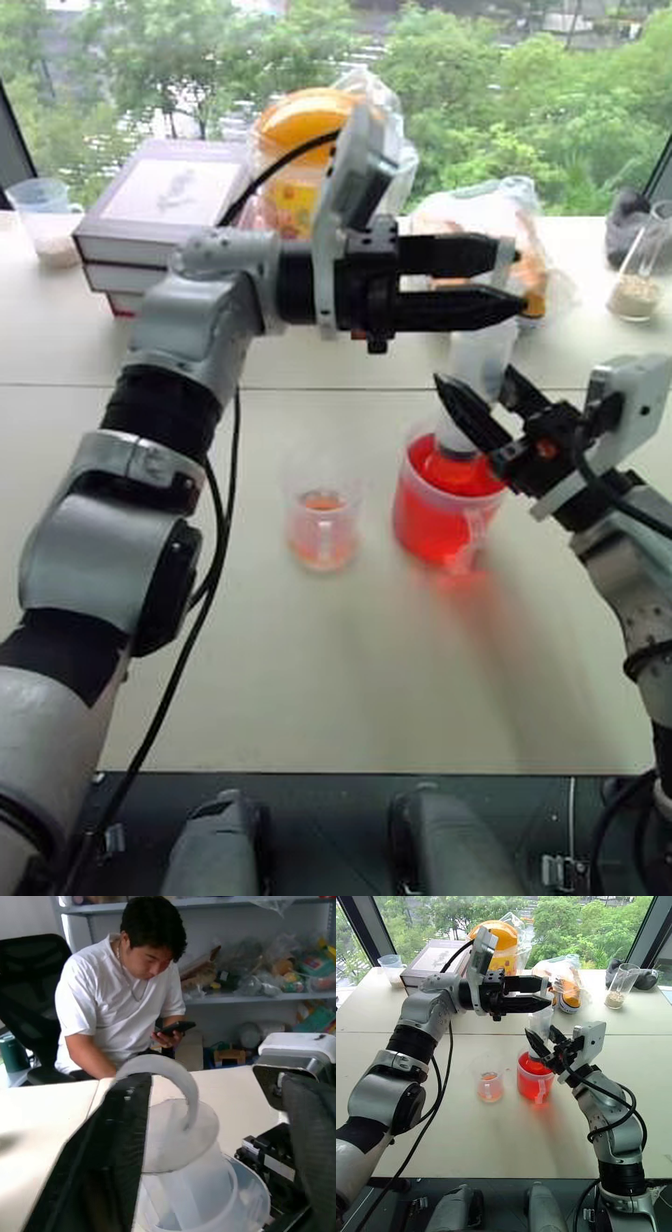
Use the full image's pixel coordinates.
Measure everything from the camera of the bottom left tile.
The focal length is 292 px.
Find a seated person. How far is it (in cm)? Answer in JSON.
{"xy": [124, 1007], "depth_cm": 102.0}
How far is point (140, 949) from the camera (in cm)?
86.6
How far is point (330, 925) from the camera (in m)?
1.660
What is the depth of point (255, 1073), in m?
0.165
